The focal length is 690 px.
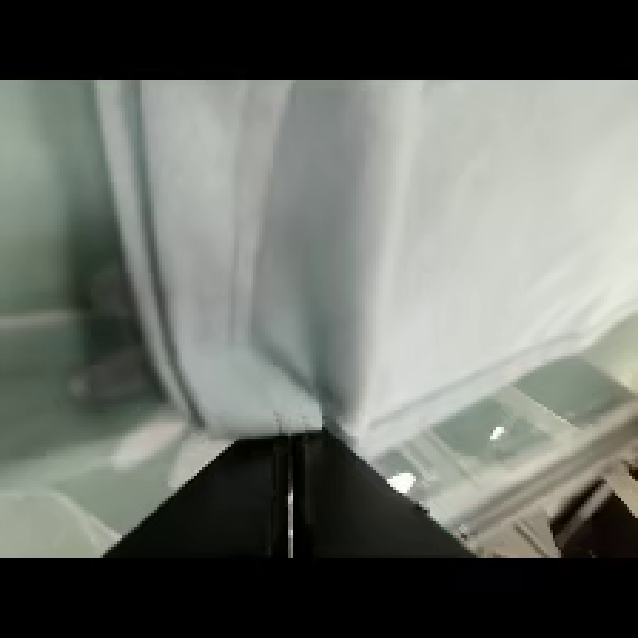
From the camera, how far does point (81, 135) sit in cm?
9.3

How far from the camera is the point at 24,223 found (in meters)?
0.10

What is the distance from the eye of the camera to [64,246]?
103 mm

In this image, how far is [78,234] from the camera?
10.3 centimetres

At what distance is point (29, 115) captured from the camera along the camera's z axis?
87mm

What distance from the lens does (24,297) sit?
0.346ft

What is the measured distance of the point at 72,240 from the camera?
104mm

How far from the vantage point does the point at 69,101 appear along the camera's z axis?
89 millimetres

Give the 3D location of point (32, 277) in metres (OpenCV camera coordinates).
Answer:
(-0.040, -0.008, 0.104)

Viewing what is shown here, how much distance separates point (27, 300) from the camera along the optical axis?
0.11 m
